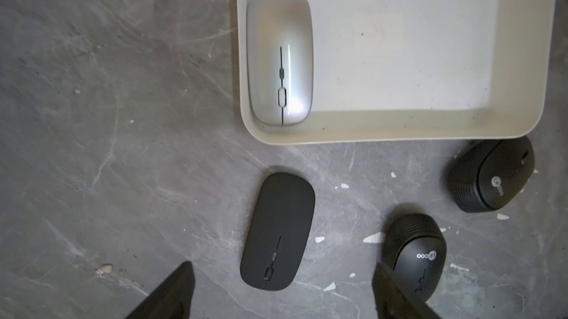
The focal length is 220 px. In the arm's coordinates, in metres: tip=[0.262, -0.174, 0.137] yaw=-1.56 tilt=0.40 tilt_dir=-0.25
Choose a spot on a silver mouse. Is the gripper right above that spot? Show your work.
Silver mouse: at (279, 24)
Going straight down, the gripper lands at: (266, 197)
Error right in the picture ≈ 0.011 m
Error up in the picture ≈ 0.146 m
Picture right, in the arm's axes = (cos(yaw), sin(yaw)) = (cos(-1.56), sin(-1.56)) = (0.011, -1.000)
Picture up, in the arm's axes = (-sin(yaw), cos(yaw)) = (1.000, 0.011)
Move = error right × picture right + error up × picture up = 0.011 × (0.011, -1.000) + 0.146 × (1.000, 0.011) = (0.146, -0.009) m
New position = tip + move = (0.262, -0.174) + (0.146, -0.009) = (0.408, -0.183) m
Length of the move = √(0.146² + (-0.009)²) = 0.146 m
Lined up (within 0.02 m)? 0.146 ≥ 0.02, so no
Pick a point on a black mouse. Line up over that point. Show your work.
Black mouse: at (281, 220)
Going straight down, the gripper lands at: (266, 197)
Error right in the picture ≈ 0.015 m
Error up in the picture ≈ -0.022 m
Picture right, in the arm's axes = (cos(yaw), sin(yaw)) = (cos(-1.56), sin(-1.56)) = (0.011, -1.000)
Picture up, in the arm's axes = (-sin(yaw), cos(yaw)) = (1.000, 0.011)
Move = error right × picture right + error up × picture up = 0.015 × (0.011, -1.000) + (-0.022) × (1.000, 0.011) = (-0.022, -0.015) m
New position = tip + move = (0.262, -0.174) + (-0.022, -0.015) = (0.240, -0.189) m
Length of the move = √((-0.022)² + (-0.015)²) = 0.027 m
Lined up before moving (within 0.02 m)? 0.027 ≥ 0.02, so no
